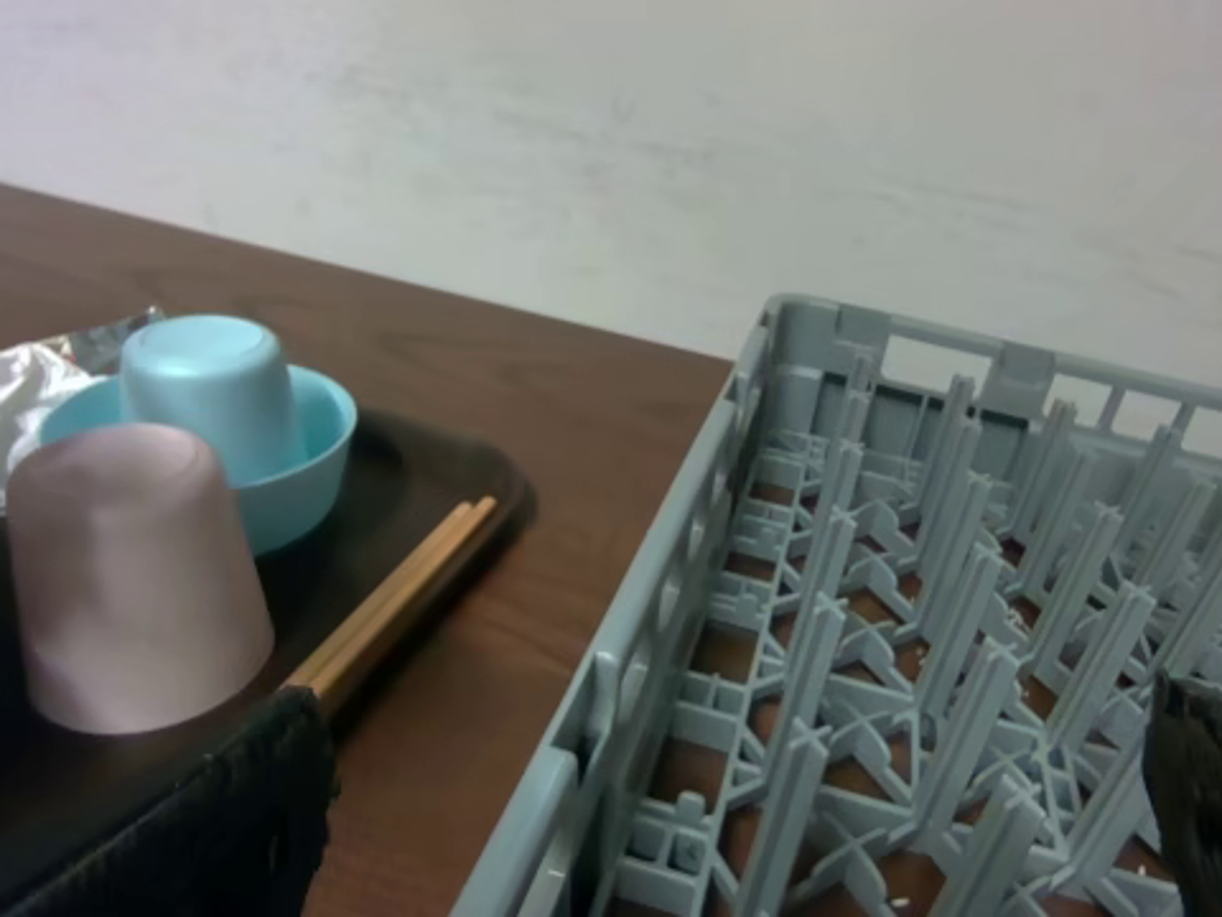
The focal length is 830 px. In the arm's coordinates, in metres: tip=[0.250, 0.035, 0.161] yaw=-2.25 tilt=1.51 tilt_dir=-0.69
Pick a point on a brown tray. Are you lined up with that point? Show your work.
Brown tray: at (42, 780)
Where the gripper would land, going straight down: below the image
Offset right in the image: about -0.188 m
Offset up in the image: about 0.108 m
Image right, in the arm's axes = (cos(yaw), sin(yaw)) = (cos(-2.25), sin(-2.25)) = (-0.628, -0.778)
Image up, in the arm's axes = (-sin(yaw), cos(yaw)) = (0.778, -0.628)
Move = offset right * image right + offset up * image up = -0.188 * (-0.628, -0.778) + 0.108 * (0.778, -0.628) = (0.202, 0.078) m
New position = tip + move = (0.250, 0.035) + (0.202, 0.078) = (0.452, 0.113) m
Length of the move = sqrt(0.202^2 + 0.078^2) = 0.217 m
Lined up (within 0.02 m)? 0.217 >= 0.02, so no
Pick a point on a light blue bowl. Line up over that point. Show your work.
Light blue bowl: at (283, 500)
Where the gripper would land, going straight down: below the image
Offset right in the image: about -0.164 m
Offset up in the image: about 0.221 m
Image right, in the arm's axes = (cos(yaw), sin(yaw)) = (cos(-2.25), sin(-2.25)) = (-0.628, -0.778)
Image up, in the arm's axes = (-sin(yaw), cos(yaw)) = (0.778, -0.628)
Move = offset right * image right + offset up * image up = -0.164 * (-0.628, -0.778) + 0.221 * (0.778, -0.628) = (0.275, -0.011) m
New position = tip + move = (0.250, 0.035) + (0.275, -0.011) = (0.525, 0.024) m
Length of the move = sqrt(0.275^2 + (-0.011)^2) = 0.275 m
Lined up before moving (within 0.02 m)? 0.275 >= 0.02, so no
